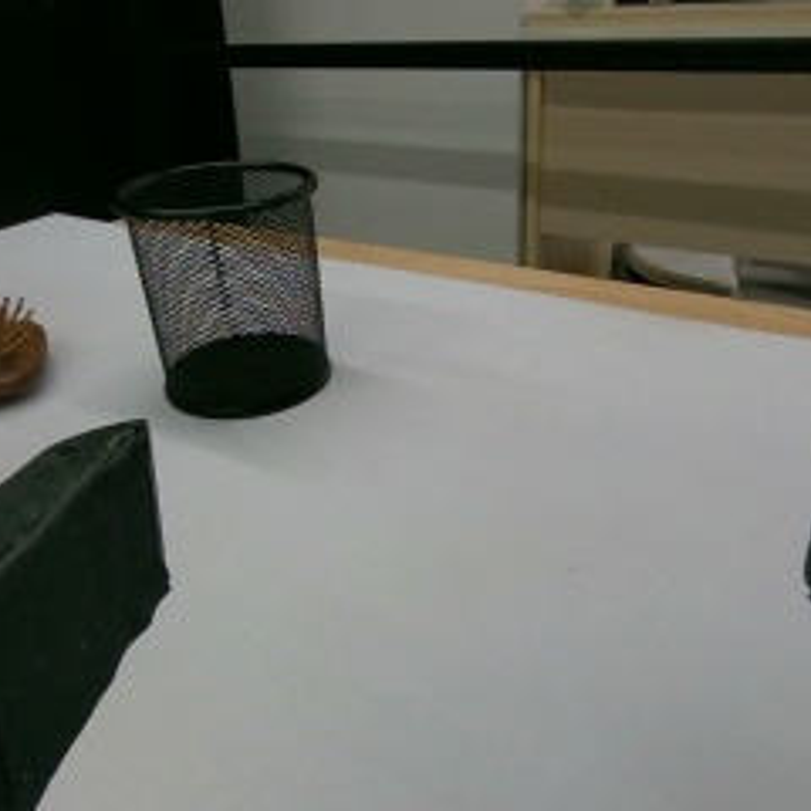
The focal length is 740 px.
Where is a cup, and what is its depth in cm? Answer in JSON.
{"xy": [217, 214], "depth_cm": 29.1}
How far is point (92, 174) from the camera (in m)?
1.582
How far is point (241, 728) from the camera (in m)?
0.194
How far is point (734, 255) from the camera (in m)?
1.396
